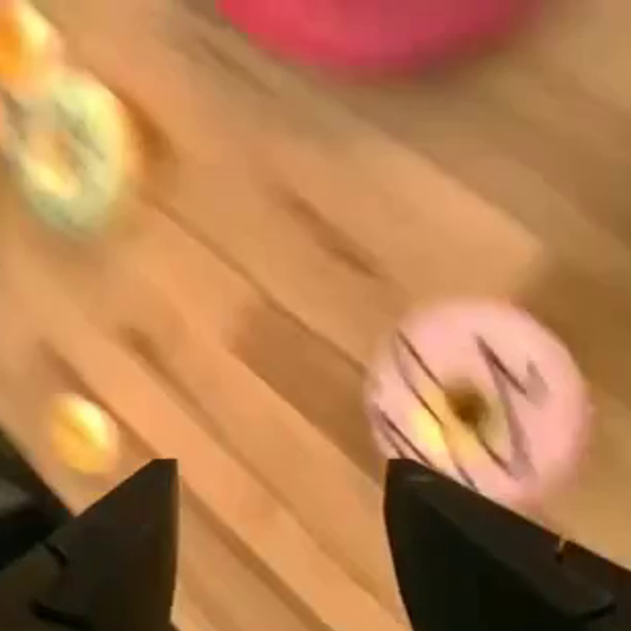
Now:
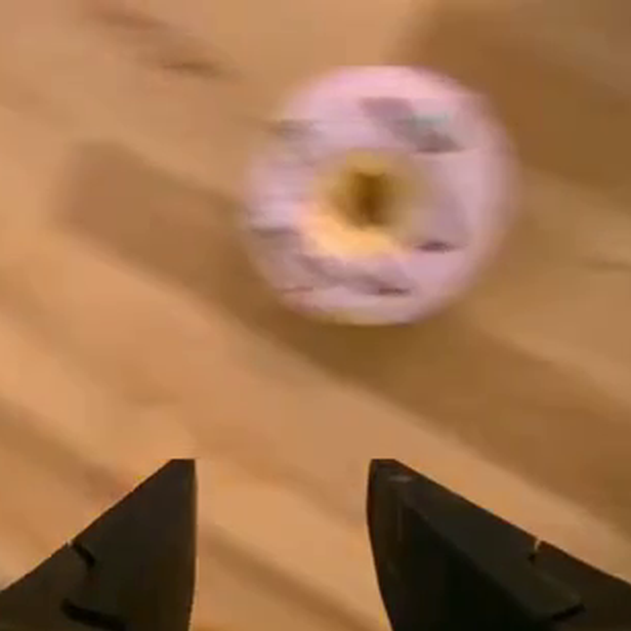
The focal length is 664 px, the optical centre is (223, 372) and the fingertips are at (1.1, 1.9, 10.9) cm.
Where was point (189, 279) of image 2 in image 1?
[321, 420]
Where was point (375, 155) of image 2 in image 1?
[477, 378]
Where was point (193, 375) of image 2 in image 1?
[316, 493]
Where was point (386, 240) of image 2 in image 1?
[473, 445]
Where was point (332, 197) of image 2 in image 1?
[436, 400]
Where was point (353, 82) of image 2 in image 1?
[470, 316]
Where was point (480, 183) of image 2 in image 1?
[559, 424]
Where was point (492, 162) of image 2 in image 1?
[569, 406]
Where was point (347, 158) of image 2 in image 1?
[455, 373]
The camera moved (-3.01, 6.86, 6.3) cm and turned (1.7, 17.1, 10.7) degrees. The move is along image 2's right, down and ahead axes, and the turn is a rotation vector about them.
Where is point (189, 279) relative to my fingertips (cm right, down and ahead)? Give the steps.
Match in image 1: (321, 420)
Lens distortion: small
Without the rotation = (321, 420) rotated by (-1.7, -17.1, -10.7) degrees = (132, 439)
Parallax in y = 439 - 279 = 160 px
Pixels from centre = 439 - 372 = 67 px
Depth = (focal length · move down - pixels from centre · move ahead) / parallax = (664 · 6.86 - 67 · 6.3) / 160 = (4555.04 - 422.1) / 160 = 4132.94 / 160 = 25.8 cm
Right of the camera = (x - centre x) · depth / focal length = (189 - 223) · 25.8 / 664 = -1.3 cm
Down from the camera = (y - centre y) · depth / focal length = (279 - 372) · 25.8 / 664 = -3.6 cm
Offset = (right, down, depth) - fingertips = (-1.3, -3.6, 25.8) - (1.1, 1.9, 10.9) = (-2.4, -5.5, 14.9) cm
Between the fingers? no
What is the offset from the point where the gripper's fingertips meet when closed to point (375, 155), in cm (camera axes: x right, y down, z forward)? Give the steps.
Match in image 1: (477, 378)
Lens distortion: small
Without the rotation = (477, 378) rotated by (-1.7, -17.1, -10.7) degrees = (267, 370)
Parallax in y = 370 - 155 = 215 px
Pixels from centre = 370 - 372 = -2 px
Depth = (focal length · move down - pixels from centre · move ahead) / parallax = (664 · 6.86 - (-2) · 6.3) / 215 = (4555.04 - (-12.6)) / 215 = 4567.64 / 215 = 21.2 cm
Right of the camera = (x - centre x) · depth / focal length = (375 - 223) · 21.2 / 664 = 4.9 cm
Down from the camera = (y - centre y) · depth / focal length = (155 - 372) · 21.2 / 664 = -6.9 cm
Offset = (right, down, depth) - fingertips = (4.9, -6.9, 21.2) - (1.1, 1.9, 10.9) = (3.8, -8.8, 10.3) cm
Between the fingers? no
